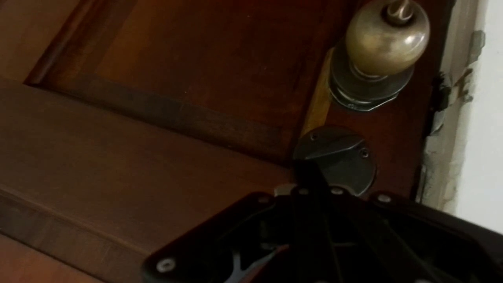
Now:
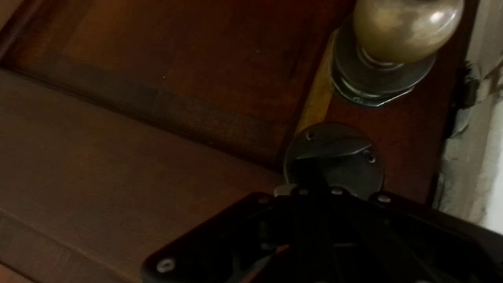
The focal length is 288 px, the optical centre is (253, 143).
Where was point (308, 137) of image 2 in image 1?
[312, 138]
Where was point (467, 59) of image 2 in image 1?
[440, 70]
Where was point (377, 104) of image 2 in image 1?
[368, 109]
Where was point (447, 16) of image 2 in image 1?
[417, 39]
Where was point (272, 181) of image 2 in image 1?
[284, 176]
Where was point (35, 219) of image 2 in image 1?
[80, 215]
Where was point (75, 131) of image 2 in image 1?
[112, 140]
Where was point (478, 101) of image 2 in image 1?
[450, 104]
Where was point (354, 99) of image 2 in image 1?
[349, 105]
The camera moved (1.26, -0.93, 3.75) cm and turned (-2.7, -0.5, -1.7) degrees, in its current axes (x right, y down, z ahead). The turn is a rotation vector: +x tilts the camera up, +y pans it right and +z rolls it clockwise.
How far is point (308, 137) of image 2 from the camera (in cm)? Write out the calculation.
Same point in image 1: (312, 138)
Lens distortion: small
With the camera's turn undone = (312, 138) rotated by (2.7, 0.5, 1.7) degrees = (315, 126)
Parallax in y = 126 - 137 = -11 px
Pixels from centre = 126 - 143 = -17 px
Depth = (focal length * move down - pixels from centre * move ahead) / parallax = (288 * (-0.93) - (-17) * 3.75) / (-11) = (-267.84 - (-63.75)) / (-11) = -204.09 / (-11) = 18.6 cm
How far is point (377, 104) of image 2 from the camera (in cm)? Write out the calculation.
Same point in image 1: (368, 109)
Lens distortion: small
With the camera's turn undone = (368, 109) rotated by (2.7, 0.5, 1.7) degrees = (373, 99)
Parallax in y = 99 - 104 = -5 px, too small to triangulate
Depth ≈ 19.6 cm
